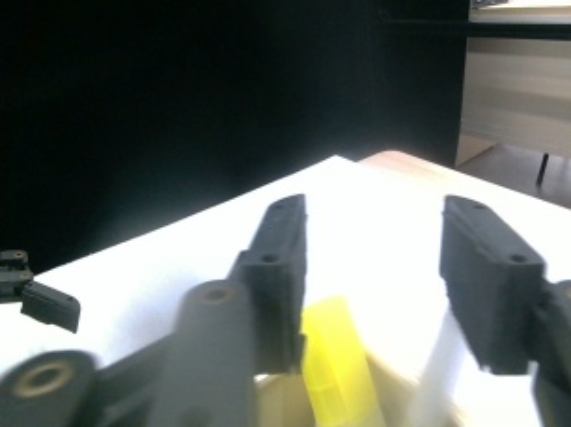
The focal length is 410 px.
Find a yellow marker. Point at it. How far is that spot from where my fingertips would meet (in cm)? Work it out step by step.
Where the fingertips would meet: at (371, 226), depth ≈ 11.2 cm
Yellow marker: at (340, 390), depth ≈ 13.3 cm
Forward = object depth − fingertip depth = 13.3 − 11.2 = 2.1 cm
Right of the fingertips ≈ -0.8 cm
Down from the fingertips ≈ 5.6 cm
Total distance = √(forward² + right² + down²) = √(2.1² + (-0.8)² + 5.6²) = 6.0 cm
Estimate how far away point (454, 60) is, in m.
1.226
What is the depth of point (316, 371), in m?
0.137
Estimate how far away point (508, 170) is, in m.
1.914
